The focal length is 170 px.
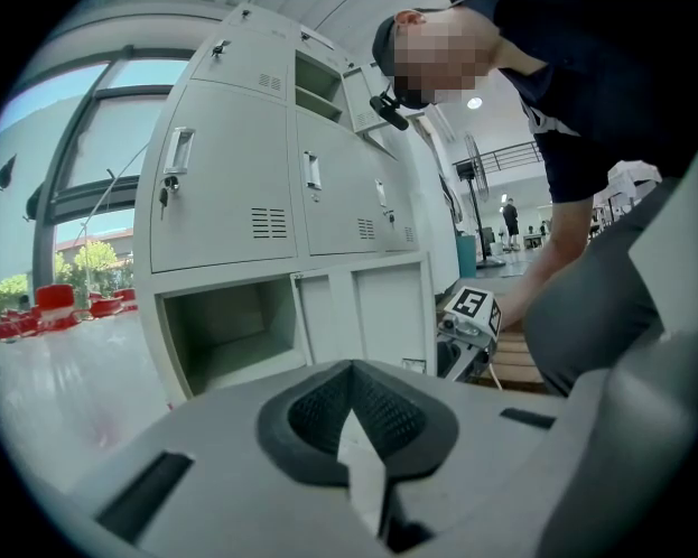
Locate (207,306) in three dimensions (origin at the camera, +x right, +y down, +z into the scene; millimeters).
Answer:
(-501, 97, 497)

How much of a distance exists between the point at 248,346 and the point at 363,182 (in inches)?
25.75

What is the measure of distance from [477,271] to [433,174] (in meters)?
0.818

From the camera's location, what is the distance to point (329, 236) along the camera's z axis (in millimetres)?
402

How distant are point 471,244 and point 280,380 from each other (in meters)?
1.349

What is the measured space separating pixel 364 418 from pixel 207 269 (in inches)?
11.46

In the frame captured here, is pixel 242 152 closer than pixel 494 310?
No

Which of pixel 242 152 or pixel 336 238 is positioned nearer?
pixel 242 152

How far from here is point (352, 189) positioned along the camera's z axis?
1.536 ft

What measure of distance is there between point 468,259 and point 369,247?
38.00 inches

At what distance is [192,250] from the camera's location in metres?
0.209

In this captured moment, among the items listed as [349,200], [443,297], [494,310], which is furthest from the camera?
[443,297]

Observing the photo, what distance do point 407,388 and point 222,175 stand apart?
389 mm

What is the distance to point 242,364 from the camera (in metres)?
0.369

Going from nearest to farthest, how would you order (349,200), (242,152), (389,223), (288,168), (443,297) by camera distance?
(242,152)
(288,168)
(349,200)
(389,223)
(443,297)

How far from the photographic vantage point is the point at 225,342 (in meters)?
0.525

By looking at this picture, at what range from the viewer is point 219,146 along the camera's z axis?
22.6 centimetres

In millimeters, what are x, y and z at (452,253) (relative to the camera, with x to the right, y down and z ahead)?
(645, -158, 960)

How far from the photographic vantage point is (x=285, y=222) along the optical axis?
323mm

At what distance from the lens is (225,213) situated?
24.6cm

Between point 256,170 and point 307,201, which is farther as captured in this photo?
point 307,201

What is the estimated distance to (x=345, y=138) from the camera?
46.4 cm

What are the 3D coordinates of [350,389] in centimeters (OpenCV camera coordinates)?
(0.1, 7.0, 9.7)
